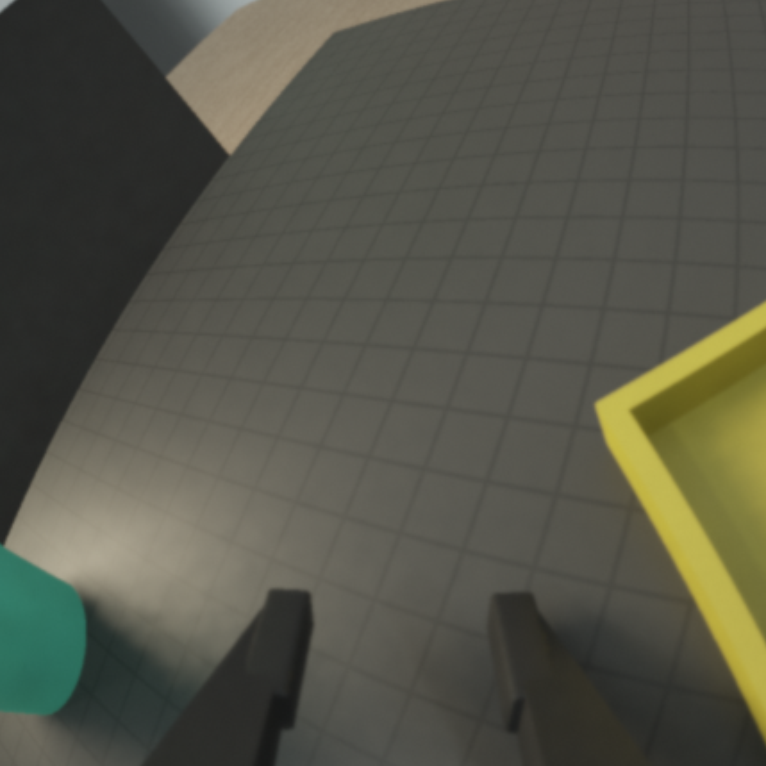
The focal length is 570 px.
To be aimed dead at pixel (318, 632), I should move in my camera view down.
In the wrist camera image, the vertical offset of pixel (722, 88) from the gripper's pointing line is 12 centimeters up.
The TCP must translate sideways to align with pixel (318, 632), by 2 centimeters to the left.
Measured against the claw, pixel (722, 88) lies right.
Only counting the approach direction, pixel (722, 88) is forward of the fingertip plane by 10 centimeters.
